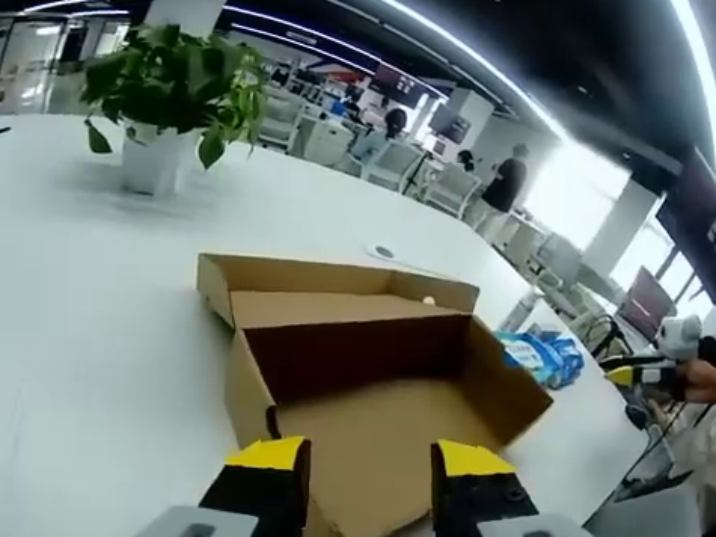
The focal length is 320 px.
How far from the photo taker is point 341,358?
0.288m

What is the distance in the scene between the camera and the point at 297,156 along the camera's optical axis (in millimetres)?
3017

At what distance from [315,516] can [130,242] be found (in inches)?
15.53

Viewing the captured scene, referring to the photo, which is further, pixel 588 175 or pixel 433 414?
pixel 588 175

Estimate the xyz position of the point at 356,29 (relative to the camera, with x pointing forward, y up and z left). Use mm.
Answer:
(4516, 4311, 80)

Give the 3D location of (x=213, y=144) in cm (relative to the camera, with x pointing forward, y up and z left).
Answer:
(40.5, 18.4, 21.1)

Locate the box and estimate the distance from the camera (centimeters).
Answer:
[373,408], 29.9 centimeters

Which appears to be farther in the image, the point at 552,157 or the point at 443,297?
the point at 552,157

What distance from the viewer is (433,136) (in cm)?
355.1

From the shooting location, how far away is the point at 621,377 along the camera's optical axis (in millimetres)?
346

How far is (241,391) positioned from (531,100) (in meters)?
5.105

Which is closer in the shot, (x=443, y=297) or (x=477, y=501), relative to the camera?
(x=477, y=501)

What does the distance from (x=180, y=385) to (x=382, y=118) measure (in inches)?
129.79

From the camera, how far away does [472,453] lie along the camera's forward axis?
0.089 m

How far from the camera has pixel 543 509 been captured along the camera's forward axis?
0.801 ft

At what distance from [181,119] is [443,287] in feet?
1.501

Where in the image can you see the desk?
(56,325)

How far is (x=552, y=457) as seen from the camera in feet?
1.070

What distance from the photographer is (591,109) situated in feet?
9.941
